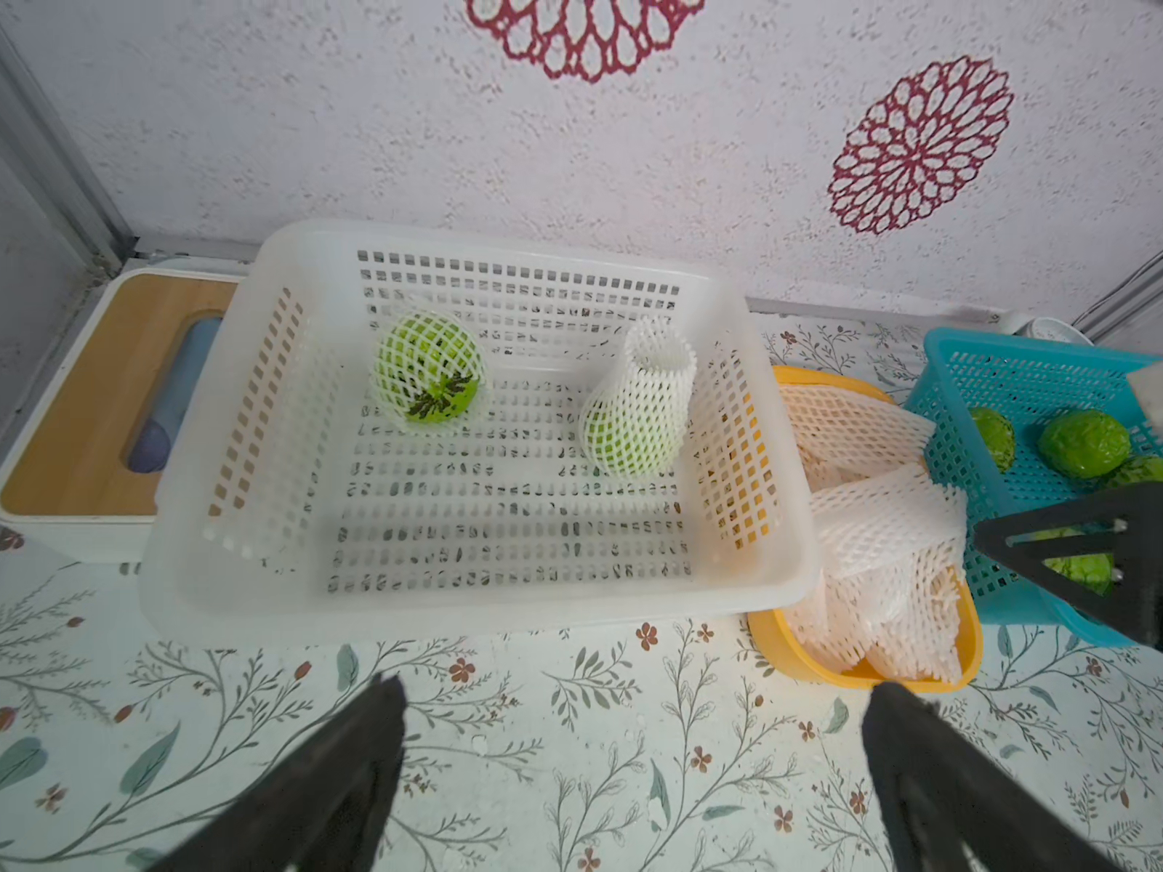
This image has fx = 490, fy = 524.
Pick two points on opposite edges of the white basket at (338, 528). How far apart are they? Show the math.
Physical size ≈ 34.8 cm
Edges: (177, 440), (782, 403)
Apparent size = √((782 − 177)² + (440 − 403)²) = 606 px
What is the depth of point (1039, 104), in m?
0.45
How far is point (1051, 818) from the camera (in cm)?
5.9
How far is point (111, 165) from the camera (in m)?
0.40
